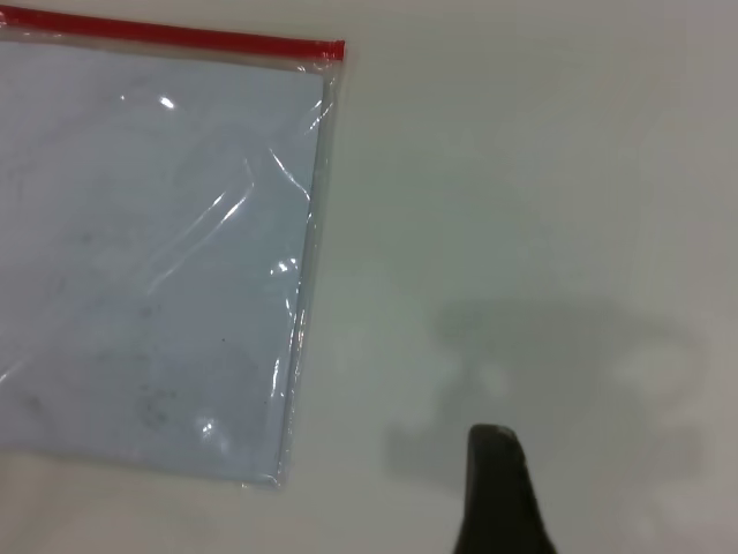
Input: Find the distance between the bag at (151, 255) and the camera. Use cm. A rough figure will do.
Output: 38 cm.
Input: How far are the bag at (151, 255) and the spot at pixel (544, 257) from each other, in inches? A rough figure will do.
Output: 8 in.
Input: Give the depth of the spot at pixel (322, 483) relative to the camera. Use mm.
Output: 364 mm.
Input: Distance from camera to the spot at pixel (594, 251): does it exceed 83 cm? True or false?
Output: False.
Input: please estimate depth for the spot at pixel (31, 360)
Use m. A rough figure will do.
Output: 0.37 m.
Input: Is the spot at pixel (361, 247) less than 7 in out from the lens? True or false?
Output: False.
